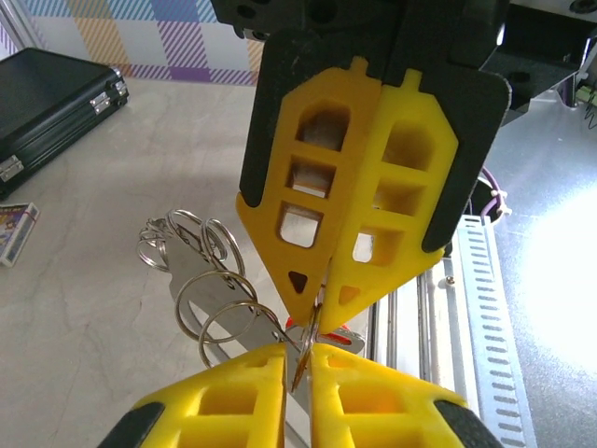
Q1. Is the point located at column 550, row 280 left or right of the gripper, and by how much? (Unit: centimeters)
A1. Right by 27.7 centimetres

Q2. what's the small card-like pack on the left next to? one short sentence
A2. It is on the pale surface next to the black case.

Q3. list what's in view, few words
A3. yellow gripper fingers, metal rings, black case, small card box, metal rods, perforated metal strip, checked cloth

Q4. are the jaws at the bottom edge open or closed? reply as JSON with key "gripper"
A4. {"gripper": "closed"}

